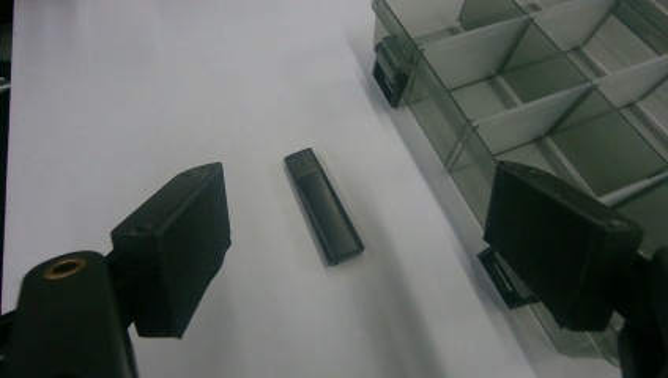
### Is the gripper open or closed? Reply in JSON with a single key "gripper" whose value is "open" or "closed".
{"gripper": "open"}

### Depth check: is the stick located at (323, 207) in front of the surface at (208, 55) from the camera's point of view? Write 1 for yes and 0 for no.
1

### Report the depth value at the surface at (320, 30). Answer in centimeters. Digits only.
22.8

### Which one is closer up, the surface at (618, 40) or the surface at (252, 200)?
surface at (252, 200)

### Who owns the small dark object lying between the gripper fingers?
The photo doesn't show who owns it, so I can't tell.

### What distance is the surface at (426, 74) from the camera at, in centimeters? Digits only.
16.0

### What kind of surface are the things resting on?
They are resting on a plain, flat, whitish surface.

